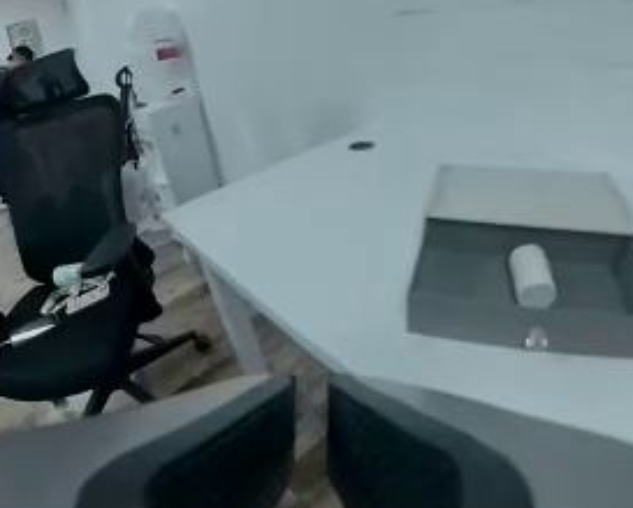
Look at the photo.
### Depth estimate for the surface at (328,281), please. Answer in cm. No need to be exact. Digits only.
43

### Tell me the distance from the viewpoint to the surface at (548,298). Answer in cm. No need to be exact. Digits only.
32

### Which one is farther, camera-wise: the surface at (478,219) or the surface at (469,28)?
surface at (469,28)

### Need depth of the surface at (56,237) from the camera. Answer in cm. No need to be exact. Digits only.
98

